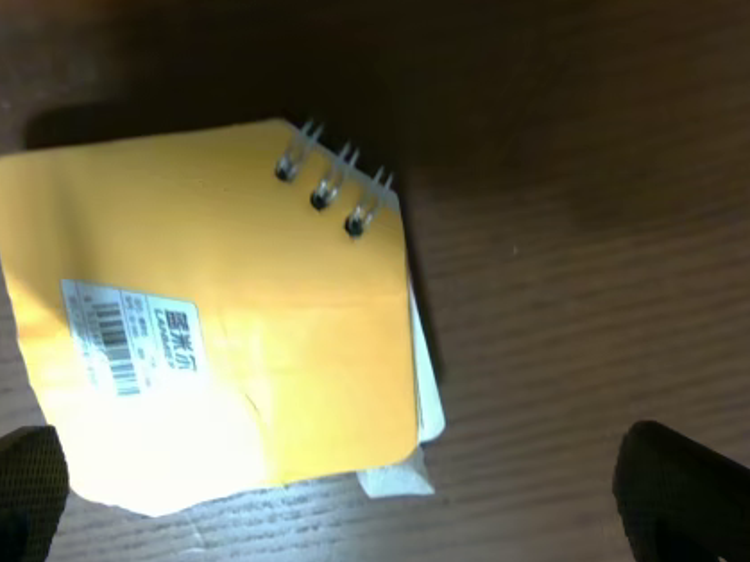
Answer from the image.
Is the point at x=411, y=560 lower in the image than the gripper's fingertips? yes
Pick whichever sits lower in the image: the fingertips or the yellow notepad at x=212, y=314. the fingertips
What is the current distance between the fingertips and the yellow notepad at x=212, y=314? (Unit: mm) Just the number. 39
